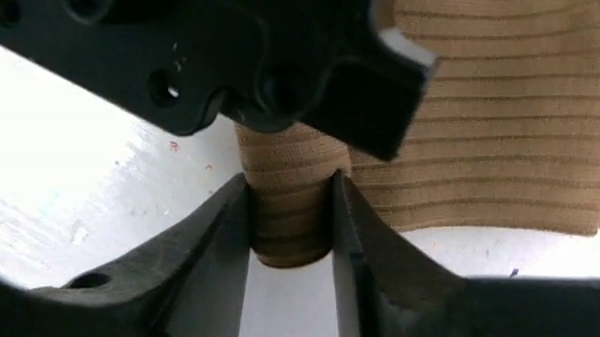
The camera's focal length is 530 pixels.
Question: right of the claw: the tan-brown ribbed sock near (x=572, y=112)?
Answer: yes

Question: how much further does the gripper need to advance to be level with the tan-brown ribbed sock near (x=572, y=112)
I need it in cm. A rough figure will do. Just the number.
Answer: 2

